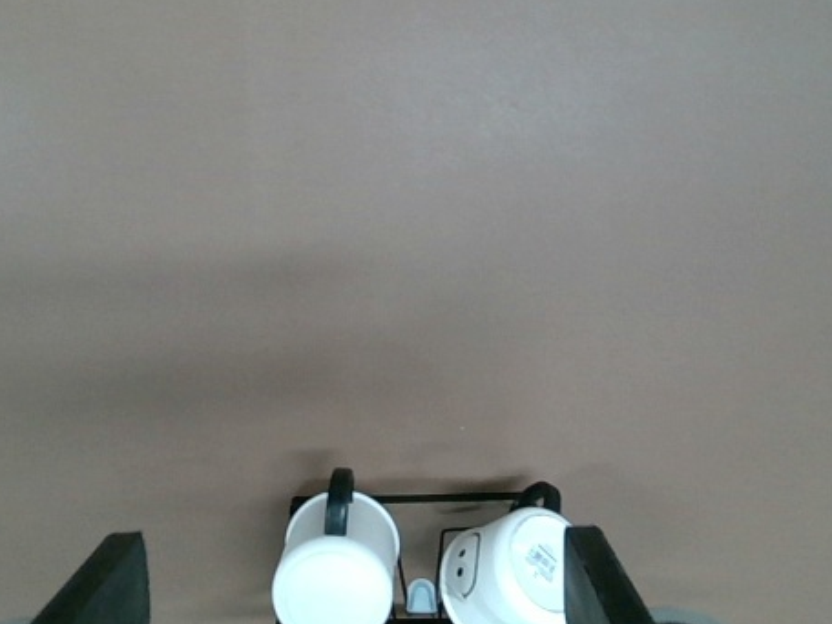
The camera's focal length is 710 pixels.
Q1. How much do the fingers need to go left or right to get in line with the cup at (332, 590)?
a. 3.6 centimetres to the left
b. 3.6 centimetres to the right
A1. a

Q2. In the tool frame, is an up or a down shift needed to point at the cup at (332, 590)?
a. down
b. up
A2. a

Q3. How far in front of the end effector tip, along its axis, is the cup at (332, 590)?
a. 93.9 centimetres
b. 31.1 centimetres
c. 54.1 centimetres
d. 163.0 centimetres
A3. b

